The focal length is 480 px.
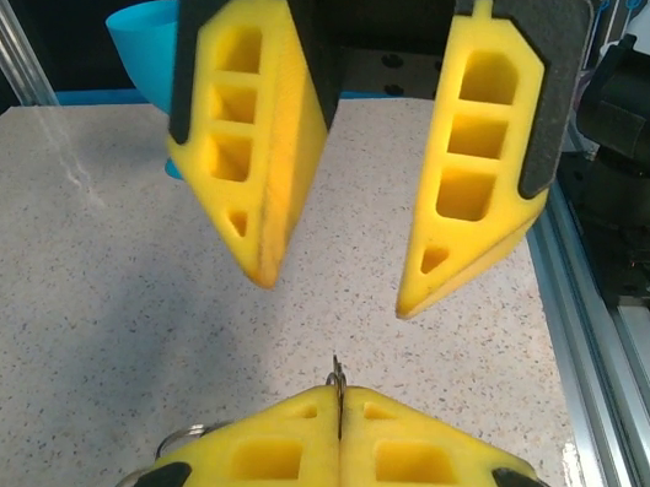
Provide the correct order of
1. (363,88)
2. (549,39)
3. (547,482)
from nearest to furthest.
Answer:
1. (549,39)
2. (363,88)
3. (547,482)

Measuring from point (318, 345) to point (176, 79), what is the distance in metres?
0.276

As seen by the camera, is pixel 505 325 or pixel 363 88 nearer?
pixel 363 88

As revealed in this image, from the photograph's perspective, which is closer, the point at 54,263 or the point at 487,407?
the point at 487,407

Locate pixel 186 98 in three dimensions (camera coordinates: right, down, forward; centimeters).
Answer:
(-3.1, -3.2, 10.6)

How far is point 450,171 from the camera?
95mm

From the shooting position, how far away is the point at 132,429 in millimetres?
321

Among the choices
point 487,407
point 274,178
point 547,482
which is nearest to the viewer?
point 274,178

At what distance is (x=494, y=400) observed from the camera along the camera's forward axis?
0.309 metres

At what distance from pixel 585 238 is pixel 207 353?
32.1cm

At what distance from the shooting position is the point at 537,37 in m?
0.089

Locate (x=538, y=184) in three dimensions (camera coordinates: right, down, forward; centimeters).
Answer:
(4.1, -1.1, 9.0)

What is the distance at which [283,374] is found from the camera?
0.341m

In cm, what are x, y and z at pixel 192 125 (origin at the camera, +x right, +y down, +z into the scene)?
(-2.9, -2.6, 10.6)

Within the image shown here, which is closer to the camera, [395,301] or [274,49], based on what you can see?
[274,49]

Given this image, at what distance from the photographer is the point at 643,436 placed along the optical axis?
0.929 ft

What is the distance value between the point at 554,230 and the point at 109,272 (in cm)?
40.4

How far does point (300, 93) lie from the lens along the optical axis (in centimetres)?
11.8

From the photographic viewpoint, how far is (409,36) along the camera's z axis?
13.3 cm

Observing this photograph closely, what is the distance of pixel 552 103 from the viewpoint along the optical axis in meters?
0.089

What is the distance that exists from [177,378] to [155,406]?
0.024 metres

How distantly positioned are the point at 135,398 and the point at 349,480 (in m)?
0.319

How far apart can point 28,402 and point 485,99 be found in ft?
1.232
